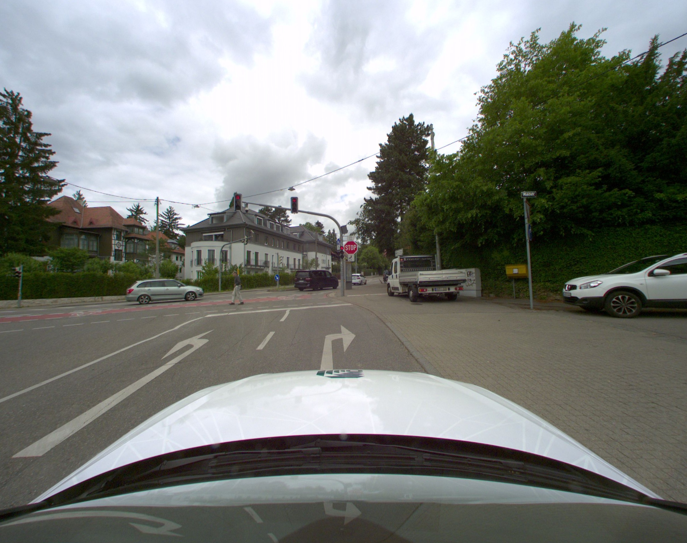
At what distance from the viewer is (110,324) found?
9.19 m

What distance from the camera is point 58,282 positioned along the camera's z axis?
949 inches

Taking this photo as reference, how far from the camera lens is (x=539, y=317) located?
7.73 meters

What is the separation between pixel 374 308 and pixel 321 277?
50.8 feet

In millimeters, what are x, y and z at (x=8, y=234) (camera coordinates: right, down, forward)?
(-36722, -4057, 29603)

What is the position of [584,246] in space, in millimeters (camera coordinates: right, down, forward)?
(8902, -936, 10656)

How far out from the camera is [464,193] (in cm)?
1269

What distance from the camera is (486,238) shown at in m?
13.6

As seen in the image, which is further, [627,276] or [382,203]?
[382,203]

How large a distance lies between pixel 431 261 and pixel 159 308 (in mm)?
13510

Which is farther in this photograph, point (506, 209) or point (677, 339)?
point (506, 209)

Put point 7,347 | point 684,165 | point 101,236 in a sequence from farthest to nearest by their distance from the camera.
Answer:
point 101,236
point 684,165
point 7,347

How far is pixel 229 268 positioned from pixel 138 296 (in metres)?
25.1

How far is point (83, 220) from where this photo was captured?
157ft

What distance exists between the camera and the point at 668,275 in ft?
23.6

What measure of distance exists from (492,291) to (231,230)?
1570 inches

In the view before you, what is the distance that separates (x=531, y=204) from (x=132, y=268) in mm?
44648

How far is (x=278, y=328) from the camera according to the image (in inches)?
279

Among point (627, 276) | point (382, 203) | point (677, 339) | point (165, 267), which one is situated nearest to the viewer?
point (677, 339)

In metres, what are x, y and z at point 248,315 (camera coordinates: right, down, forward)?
(-3.35, 1.52, 9.81)

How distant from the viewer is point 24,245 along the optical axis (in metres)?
31.3

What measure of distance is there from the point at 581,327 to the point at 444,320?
285 cm

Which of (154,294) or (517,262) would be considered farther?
(154,294)
